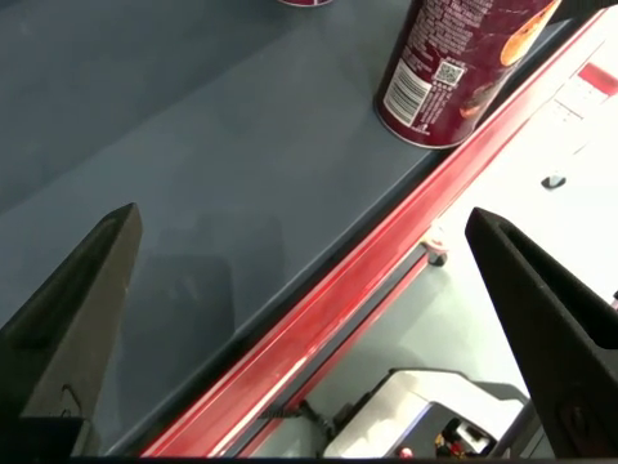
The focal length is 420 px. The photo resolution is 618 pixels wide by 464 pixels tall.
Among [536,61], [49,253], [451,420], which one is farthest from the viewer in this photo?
[451,420]

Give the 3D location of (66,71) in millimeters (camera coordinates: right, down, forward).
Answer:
(-160, -105, 266)

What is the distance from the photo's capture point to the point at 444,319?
49.48 inches

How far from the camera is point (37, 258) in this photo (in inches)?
8.19

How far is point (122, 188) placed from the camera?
233 millimetres

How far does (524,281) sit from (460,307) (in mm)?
1258

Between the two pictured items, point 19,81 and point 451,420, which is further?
point 451,420

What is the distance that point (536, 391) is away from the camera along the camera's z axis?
3.87 inches

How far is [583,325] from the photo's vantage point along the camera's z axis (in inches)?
3.68

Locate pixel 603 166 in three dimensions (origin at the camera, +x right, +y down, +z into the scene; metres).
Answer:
(1.040, -0.230, 1.591)

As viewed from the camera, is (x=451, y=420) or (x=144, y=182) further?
(x=451, y=420)

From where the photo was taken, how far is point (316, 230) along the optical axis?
0.23 meters

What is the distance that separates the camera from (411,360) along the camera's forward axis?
1184 mm

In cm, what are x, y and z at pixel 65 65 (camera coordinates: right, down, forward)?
(-16.2, -11.1, 26.9)

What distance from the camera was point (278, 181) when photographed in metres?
0.25

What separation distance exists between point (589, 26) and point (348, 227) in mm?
279

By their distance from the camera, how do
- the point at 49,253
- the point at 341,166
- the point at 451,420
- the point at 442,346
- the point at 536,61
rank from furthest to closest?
the point at 442,346, the point at 451,420, the point at 536,61, the point at 341,166, the point at 49,253

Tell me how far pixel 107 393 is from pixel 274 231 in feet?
0.37

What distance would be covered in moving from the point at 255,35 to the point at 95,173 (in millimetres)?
150

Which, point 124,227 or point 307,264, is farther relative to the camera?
point 307,264

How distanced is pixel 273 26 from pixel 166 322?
0.733 ft

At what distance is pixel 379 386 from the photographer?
927 mm

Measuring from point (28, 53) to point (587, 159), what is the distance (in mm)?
1776
